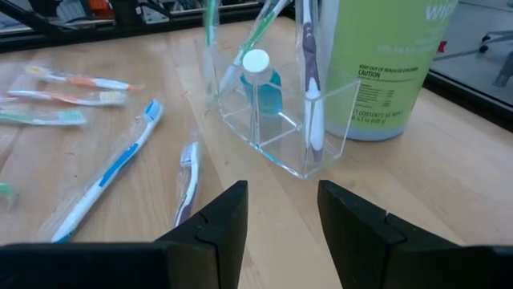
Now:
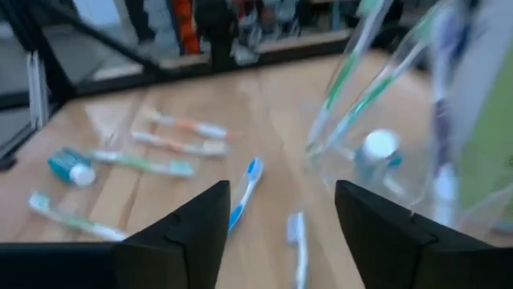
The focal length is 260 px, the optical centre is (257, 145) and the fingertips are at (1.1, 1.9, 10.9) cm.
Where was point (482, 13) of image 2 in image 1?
out of view
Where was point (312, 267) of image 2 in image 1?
[203, 185]
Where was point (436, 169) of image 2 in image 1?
[306, 82]
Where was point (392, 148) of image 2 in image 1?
[264, 64]
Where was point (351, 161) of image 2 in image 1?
[245, 96]
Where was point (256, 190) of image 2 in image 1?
[155, 130]
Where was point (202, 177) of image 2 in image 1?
[97, 124]
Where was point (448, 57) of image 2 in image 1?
out of view
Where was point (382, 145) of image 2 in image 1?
[256, 63]
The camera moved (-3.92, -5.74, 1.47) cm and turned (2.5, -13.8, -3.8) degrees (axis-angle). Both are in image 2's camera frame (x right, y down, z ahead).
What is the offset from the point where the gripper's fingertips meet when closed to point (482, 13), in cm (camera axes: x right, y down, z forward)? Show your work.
Match in image 1: out of view, so can't triangulate
Depth by eye ~ 17.9 cm
Right of the camera ~ 15.7 cm
Down from the camera ~ -9.2 cm
Offset = (right, down, depth) - fingertips = (15.7, -9.2, 17.9) - (1.1, 1.9, 10.9) = (14.6, -11.1, 7.0) cm
Between the fingers? no
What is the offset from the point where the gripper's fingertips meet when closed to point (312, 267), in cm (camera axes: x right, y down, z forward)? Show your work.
Match in image 1: (203, 185)
Lens distortion: small
Corrected for the turn = (203, 185) rotated by (-2.5, 13.8, 3.8) degrees = (263, 194)
Parallax in y = 194 - 267 = -73 px
Pixels from centre = 194 - 145 = 49 px
Depth = (focal length * move down - pixels from centre * move ahead) / parallax = (260 * (-5.74) - 49 * 1.47) / (-73) = (-1492.4 - 72.03) / (-73) = -1564.43 / (-73) = 21.4 cm
Right of the camera = (x - centre x) * depth / focal length = (312 - 257) * 21.4 / 260 = 4.5 cm
Down from the camera = (y - centre y) * depth / focal length = (267 - 145) * 21.4 / 260 = 10.0 cm
Offset = (right, down, depth) - fingertips = (4.5, 10.0, 21.4) - (1.1, 1.9, 10.9) = (3.4, 8.1, 10.5) cm
Between the fingers? no
